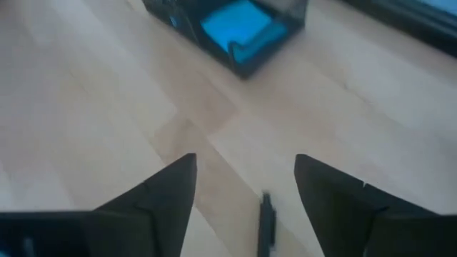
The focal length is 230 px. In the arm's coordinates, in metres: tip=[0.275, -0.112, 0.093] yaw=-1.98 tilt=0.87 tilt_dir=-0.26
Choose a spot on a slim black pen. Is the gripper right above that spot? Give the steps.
Slim black pen: at (266, 221)
Spot straight below the gripper: (260, 206)
Offset right in the image ≈ 0.005 m
Offset up in the image ≈ -0.013 m
Image right, in the arm's axes = (cos(yaw), sin(yaw)) = (cos(-1.98), sin(-1.98)) = (-0.398, -0.917)
Image up, in the arm's axes = (-sin(yaw), cos(yaw)) = (0.917, -0.398)
Move = offset right × image right + offset up × image up = 0.005 × (-0.398, -0.917) + (-0.013) × (0.917, -0.398) = (-0.014, 0.001) m
Target = tip + move = (0.275, -0.112) + (-0.014, 0.001) = (0.261, -0.111) m
Length of the move = √((-0.014)² + 0.001²) = 0.014 m
Lined up (within 0.02 m)? 0.014 < 0.02, so yes
